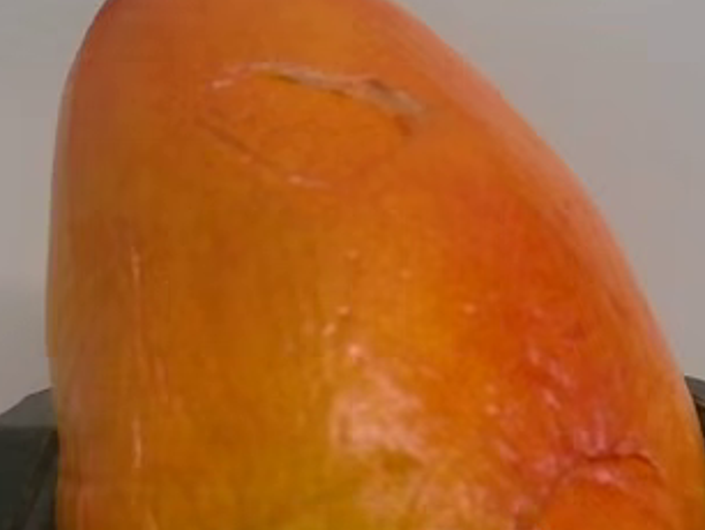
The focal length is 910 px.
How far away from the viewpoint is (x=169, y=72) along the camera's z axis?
7.1 cm

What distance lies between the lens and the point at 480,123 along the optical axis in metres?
0.07

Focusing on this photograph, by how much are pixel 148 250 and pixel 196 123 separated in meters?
0.01

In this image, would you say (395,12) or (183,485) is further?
(395,12)

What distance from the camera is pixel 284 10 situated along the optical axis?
0.247ft

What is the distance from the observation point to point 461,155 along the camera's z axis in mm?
68

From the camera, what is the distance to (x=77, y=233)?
70mm

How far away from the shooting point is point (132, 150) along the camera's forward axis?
6.8 centimetres

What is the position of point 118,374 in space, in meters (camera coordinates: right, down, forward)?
(-0.016, 0.007, 0.061)

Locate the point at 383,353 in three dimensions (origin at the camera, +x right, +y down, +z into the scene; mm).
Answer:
(2, 6, 57)

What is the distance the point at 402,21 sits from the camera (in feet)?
0.27

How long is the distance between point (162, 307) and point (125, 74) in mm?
23

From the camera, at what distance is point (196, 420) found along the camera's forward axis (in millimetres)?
57

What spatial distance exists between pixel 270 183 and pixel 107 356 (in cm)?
1.6

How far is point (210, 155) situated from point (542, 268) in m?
0.03

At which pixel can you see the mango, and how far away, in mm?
(388, 459), 55 mm
